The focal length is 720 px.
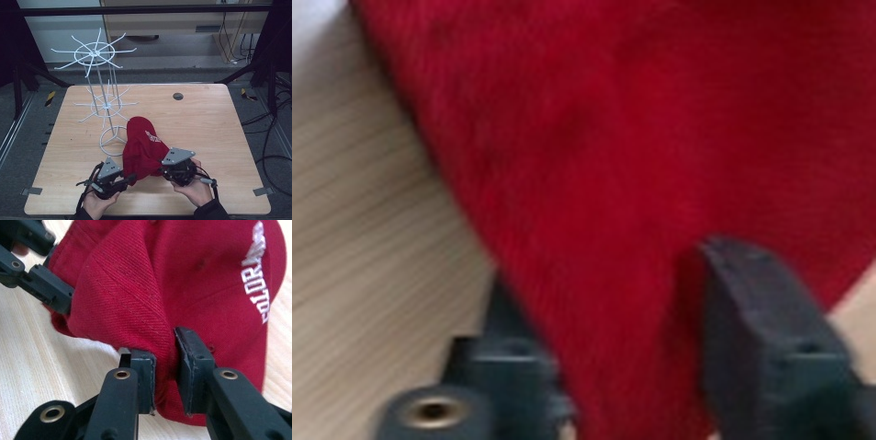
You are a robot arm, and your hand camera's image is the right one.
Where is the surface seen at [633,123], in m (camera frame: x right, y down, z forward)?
(0.007, -0.013, 0.098)

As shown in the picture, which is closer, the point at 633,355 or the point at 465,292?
the point at 633,355

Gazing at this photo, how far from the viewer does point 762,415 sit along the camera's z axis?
7.5 cm

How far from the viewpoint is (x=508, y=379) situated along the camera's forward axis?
77mm

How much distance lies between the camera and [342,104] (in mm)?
225

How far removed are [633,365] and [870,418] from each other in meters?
0.035

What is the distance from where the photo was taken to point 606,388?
8.9cm

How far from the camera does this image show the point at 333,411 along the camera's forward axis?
0.529ft

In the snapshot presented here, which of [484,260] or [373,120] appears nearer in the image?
[484,260]

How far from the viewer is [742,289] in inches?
3.49

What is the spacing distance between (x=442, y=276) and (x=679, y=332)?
0.333 feet

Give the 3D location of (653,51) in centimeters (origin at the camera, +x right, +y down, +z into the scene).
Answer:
(0.9, -2.2, 9.8)

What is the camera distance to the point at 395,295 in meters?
0.184

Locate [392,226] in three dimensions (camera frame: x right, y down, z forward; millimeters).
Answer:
(-53, 2, 197)

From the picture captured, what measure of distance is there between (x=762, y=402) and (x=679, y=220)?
35mm

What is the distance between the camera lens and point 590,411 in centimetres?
8.7

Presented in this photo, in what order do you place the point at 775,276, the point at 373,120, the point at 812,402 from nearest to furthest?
the point at 812,402, the point at 775,276, the point at 373,120

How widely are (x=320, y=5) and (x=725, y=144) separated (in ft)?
0.653

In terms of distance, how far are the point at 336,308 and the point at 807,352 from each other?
0.135 m

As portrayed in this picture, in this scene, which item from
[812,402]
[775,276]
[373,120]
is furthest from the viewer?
[373,120]

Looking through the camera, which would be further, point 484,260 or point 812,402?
point 484,260

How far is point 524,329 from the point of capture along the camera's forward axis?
0.275 ft
